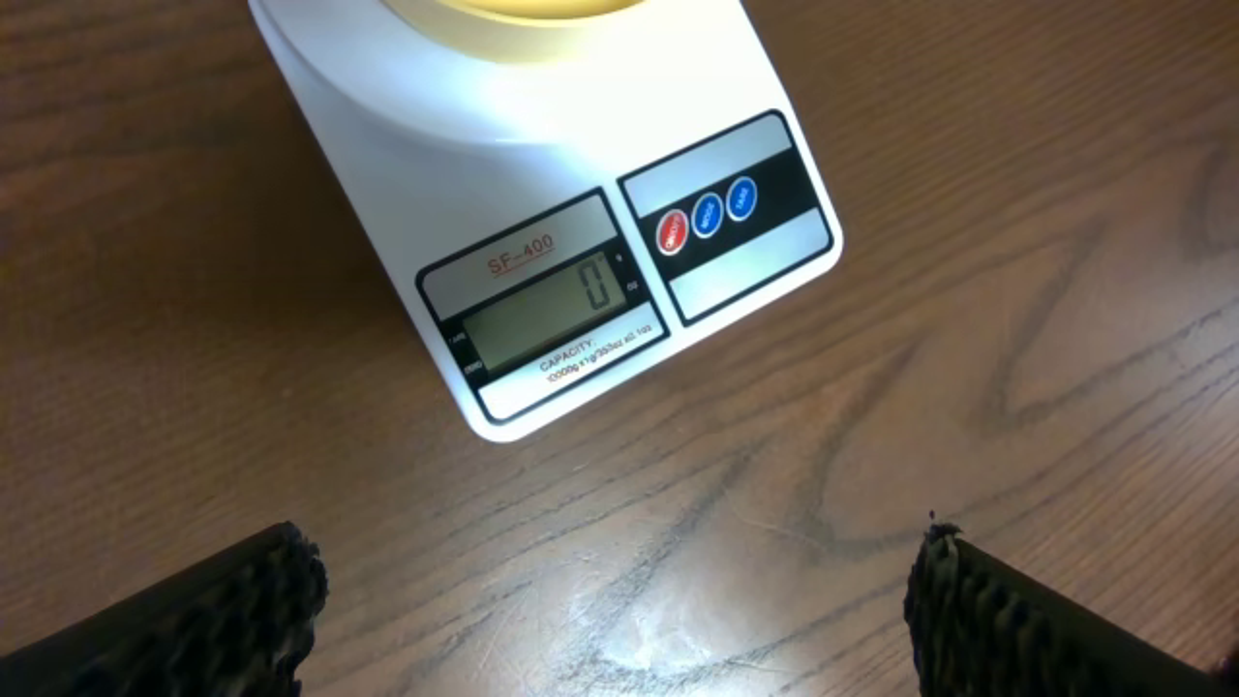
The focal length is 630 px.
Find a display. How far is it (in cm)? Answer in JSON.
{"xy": [517, 328], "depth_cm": 20.3}
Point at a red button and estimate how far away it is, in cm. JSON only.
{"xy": [672, 225], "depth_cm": 21.6}
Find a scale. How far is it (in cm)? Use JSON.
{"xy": [587, 192], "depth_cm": 20.7}
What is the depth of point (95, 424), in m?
0.191
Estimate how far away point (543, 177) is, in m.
0.203
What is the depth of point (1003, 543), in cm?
26.0
